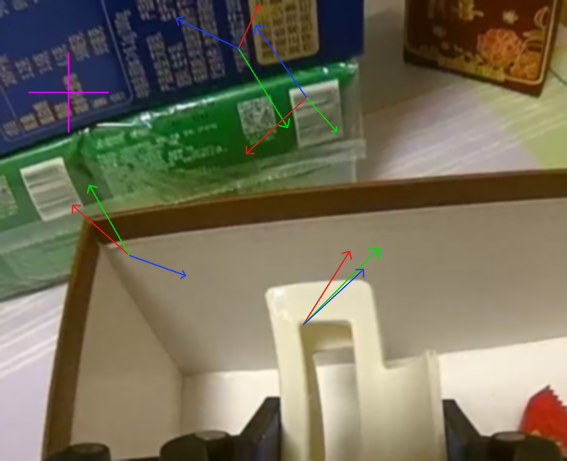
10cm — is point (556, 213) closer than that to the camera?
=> No.
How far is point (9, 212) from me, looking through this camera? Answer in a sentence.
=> Point (9, 212) lies at roughly 27.0cm from the camera.
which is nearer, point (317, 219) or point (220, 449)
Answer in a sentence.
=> Comparing point (317, 219) with point (220, 449), the nearer to the camera is point (220, 449).
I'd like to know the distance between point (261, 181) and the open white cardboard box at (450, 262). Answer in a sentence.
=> From point (261, 181) to the open white cardboard box at (450, 262) it is 11.1cm.
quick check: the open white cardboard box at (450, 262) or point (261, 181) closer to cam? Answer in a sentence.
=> Comparing the open white cardboard box at (450, 262) and point (261, 181), the smaller distance from the camera belongs to the open white cardboard box at (450, 262).
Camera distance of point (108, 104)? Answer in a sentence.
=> In this image, the depth of point (108, 104) is roughly 24.5cm.
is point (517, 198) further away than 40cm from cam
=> No.
